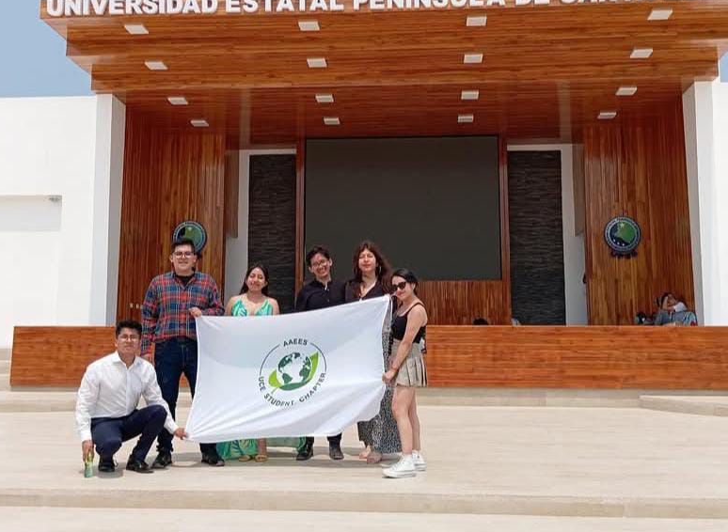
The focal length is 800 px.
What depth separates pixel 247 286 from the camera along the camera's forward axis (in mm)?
4899

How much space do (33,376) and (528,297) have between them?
761 cm

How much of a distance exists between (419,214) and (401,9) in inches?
173

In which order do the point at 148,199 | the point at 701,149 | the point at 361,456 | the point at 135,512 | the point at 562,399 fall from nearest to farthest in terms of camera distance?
the point at 135,512
the point at 361,456
the point at 562,399
the point at 701,149
the point at 148,199

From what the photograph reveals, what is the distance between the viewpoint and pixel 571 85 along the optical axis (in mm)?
10125

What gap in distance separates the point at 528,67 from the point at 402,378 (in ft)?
20.9

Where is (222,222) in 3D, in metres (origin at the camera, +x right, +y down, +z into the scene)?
(-2.23, -0.69, 12.62)

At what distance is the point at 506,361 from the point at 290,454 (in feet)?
11.4

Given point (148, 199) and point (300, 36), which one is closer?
point (300, 36)

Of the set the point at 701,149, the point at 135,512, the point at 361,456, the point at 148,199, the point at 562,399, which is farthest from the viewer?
the point at 148,199

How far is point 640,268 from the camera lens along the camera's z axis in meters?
12.1

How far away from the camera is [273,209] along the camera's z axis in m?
13.3

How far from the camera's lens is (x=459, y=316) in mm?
12092

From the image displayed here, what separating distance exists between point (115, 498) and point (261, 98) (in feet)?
25.2

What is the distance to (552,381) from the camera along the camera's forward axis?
7972 mm

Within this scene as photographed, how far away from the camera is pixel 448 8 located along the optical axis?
8408mm

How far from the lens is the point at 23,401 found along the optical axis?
7573 mm

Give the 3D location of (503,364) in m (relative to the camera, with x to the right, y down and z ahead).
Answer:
(1.39, 0.97, 8.02)

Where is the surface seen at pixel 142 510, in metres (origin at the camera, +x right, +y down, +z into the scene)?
(-1.03, 1.14, 3.79)

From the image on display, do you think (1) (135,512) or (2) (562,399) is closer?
(1) (135,512)

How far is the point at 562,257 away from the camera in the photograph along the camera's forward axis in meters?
13.0

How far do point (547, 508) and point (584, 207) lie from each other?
30.5ft

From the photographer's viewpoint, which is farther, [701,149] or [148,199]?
[148,199]
